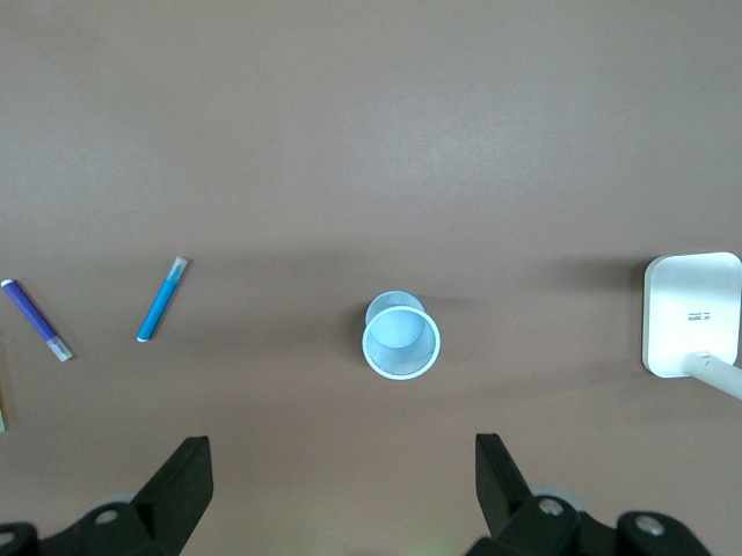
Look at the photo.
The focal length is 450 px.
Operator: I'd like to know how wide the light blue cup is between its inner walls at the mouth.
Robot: 82 mm.
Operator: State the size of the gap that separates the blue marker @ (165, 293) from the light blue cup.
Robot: 249 mm.
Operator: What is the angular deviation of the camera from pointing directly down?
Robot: 11°.
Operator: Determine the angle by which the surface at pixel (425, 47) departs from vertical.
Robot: 90°.
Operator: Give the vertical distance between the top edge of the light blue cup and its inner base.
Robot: 90 mm.
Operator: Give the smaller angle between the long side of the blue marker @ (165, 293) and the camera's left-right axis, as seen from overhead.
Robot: 60°.
